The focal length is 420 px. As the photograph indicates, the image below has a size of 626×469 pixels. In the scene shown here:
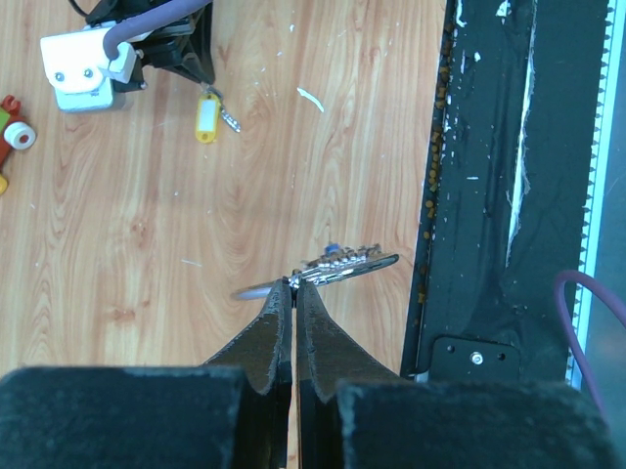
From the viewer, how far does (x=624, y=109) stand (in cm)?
34.4

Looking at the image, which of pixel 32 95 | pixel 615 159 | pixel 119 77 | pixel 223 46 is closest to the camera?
pixel 119 77

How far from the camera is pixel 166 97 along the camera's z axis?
0.422m

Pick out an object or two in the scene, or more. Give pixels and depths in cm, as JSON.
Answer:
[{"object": "black strip", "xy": [473, 195], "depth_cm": 36.7}]

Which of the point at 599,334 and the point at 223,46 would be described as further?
the point at 223,46

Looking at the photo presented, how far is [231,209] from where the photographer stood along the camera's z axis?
40.9cm

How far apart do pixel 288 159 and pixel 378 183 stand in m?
0.087

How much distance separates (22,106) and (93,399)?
1.787 ft

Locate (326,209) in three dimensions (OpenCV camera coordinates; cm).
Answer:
(1.2, -2.3, 39.1)

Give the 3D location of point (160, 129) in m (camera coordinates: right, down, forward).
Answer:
(-0.154, -0.106, 0.423)

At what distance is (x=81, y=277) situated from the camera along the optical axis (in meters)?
0.439

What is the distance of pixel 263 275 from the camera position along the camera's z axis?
0.402 meters

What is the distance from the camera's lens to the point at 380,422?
0.104ft

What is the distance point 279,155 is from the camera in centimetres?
40.0

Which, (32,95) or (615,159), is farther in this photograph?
(32,95)

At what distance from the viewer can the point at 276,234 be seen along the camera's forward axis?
15.74 inches

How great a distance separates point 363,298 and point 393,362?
62mm

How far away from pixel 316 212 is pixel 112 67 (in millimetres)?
206
